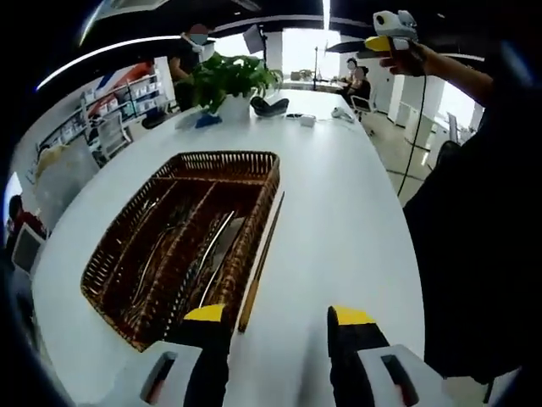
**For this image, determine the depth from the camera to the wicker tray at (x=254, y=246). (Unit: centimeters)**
21.2

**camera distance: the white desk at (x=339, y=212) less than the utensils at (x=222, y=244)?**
no

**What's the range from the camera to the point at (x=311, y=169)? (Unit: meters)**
0.372

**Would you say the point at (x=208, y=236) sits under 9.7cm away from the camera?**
no

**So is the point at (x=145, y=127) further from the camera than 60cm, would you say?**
yes

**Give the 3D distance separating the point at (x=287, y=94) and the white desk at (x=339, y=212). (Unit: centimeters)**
138.2

